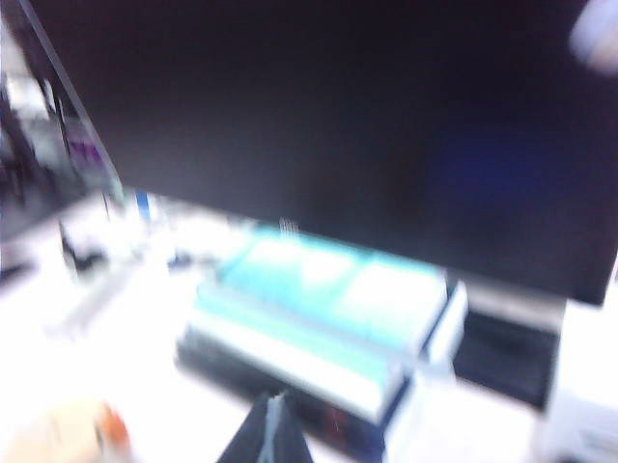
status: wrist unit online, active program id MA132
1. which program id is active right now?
the active program id is MA132.
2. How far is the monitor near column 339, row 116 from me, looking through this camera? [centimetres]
31.7
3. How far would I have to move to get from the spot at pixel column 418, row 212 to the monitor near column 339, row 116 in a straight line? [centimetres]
9.3
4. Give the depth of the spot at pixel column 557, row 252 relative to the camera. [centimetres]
29.2
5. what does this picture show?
a blurry shot of a bright white surface with a large dark panel above a boxy object with a pale teal top.
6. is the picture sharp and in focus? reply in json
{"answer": "no"}
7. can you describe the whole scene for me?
it's a very blurry, overexposed view of a bright white surface with a big dark panel, likely a screen, filling most of the top. below it sits a boxy thing with a pale teal top and a dark lower part. there's a tan shape with an orange bit at the lower left, and some blurry clutter further back on the left.
